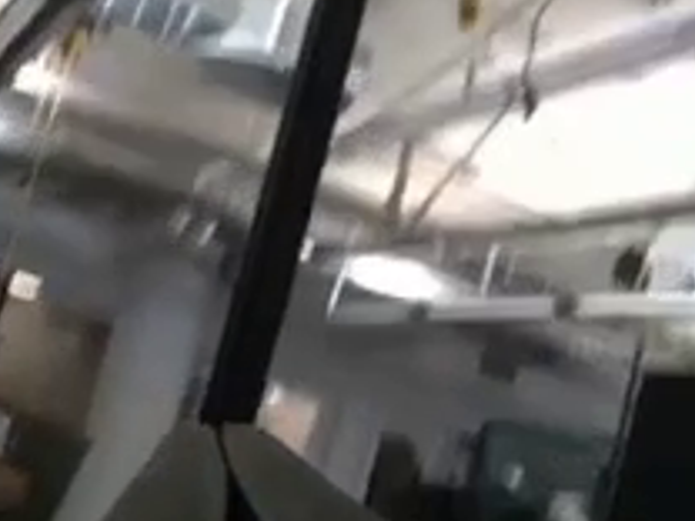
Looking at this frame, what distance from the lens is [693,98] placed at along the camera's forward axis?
13.817 feet

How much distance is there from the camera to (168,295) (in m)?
5.20

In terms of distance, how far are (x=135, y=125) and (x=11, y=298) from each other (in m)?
1.04

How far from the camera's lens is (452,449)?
5.26 meters

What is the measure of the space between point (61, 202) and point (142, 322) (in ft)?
2.29

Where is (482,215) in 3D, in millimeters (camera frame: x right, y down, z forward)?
(593, -205, 5226)

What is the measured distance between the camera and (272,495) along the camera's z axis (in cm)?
8.7

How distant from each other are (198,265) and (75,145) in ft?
2.77

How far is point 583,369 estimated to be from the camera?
5485 mm

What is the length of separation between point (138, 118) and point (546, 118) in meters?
1.88

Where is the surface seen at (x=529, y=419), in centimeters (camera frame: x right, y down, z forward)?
(82.7, 75.3, 534.9)

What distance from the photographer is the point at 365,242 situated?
209.34 inches

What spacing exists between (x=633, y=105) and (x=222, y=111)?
1.71 meters

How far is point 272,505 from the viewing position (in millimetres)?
86

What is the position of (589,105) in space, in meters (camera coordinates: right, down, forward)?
(0.892, -0.589, 4.410)

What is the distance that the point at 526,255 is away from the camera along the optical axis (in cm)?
530.7

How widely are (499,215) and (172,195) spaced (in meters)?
1.54

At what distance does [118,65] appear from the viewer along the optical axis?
15.241 ft
